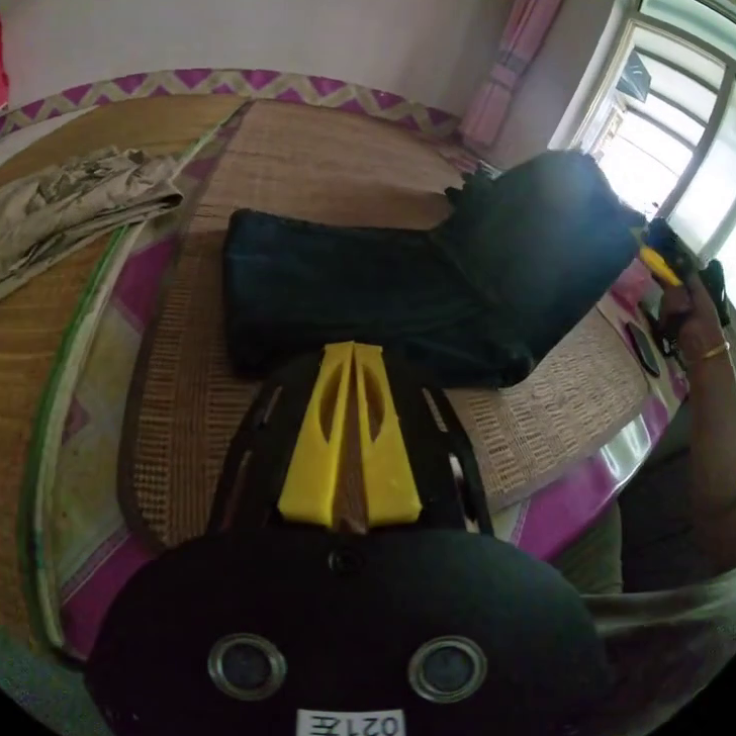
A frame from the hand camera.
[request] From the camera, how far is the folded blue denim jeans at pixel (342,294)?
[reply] Roughly 0.302 metres from the viewpoint.
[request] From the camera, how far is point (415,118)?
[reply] Looks like 1.389 metres.
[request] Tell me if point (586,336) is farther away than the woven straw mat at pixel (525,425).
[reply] yep
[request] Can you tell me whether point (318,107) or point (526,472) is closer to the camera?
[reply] Point (526,472) is in front.
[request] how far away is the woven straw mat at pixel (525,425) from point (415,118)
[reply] ~1.984 metres
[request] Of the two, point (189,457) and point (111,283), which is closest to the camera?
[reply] Pretty sure it's point (189,457).
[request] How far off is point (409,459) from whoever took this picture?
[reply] Its depth is about 0.076 metres.
